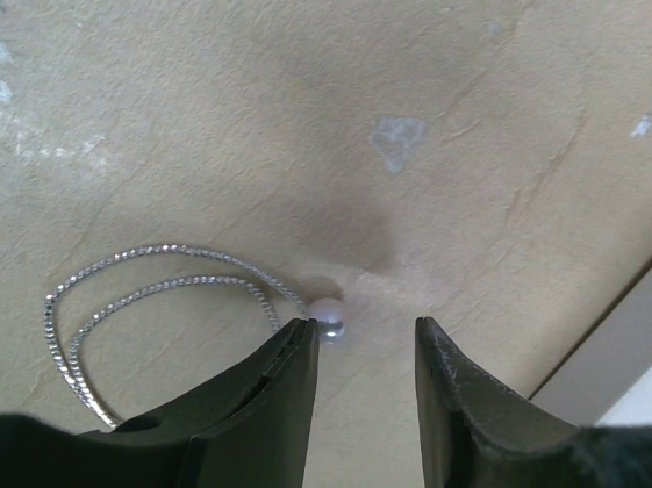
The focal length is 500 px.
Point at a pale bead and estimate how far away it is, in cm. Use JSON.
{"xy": [327, 309], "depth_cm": 16.4}
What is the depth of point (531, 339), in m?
0.194
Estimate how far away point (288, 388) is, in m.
0.103
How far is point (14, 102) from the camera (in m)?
0.121
